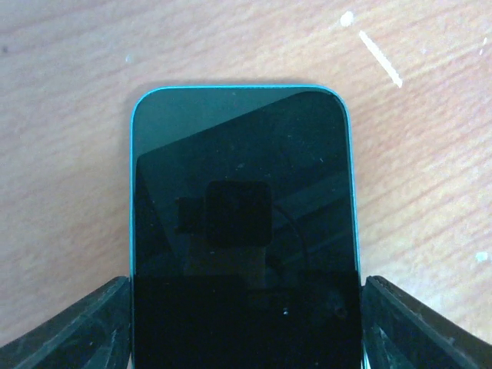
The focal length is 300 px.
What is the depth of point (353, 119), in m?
0.105
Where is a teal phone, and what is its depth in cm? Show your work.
Position in the image: (244, 251)
Opposite edges: (131, 229), (356, 226)
Apparent size = √((356 - 131)² + (229 - 226)²) = 225 px
Physical size ≈ 7.4 cm
Depth = focal length · physical size / apparent size = 300 · 7.4 / 225 = 9.9 cm
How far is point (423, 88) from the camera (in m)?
0.107
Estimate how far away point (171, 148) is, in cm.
9.9
